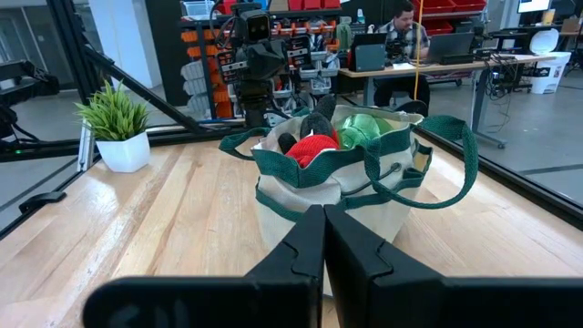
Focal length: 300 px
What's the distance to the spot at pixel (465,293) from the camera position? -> About 3.5 centimetres
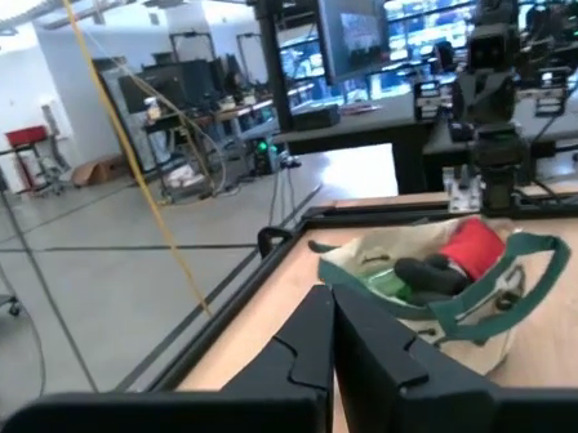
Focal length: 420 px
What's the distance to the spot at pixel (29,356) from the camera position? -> About 234.3 centimetres
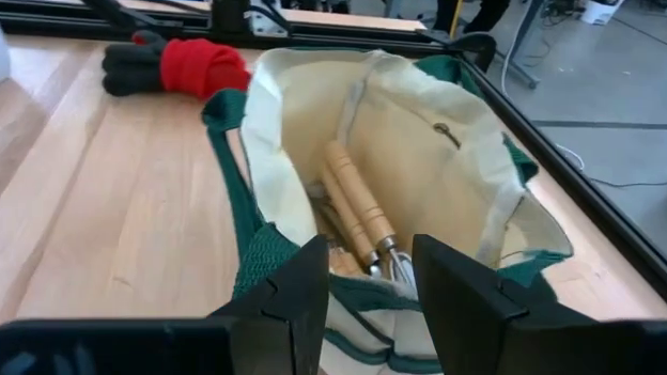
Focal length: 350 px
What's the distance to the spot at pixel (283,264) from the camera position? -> About 8.2 centimetres
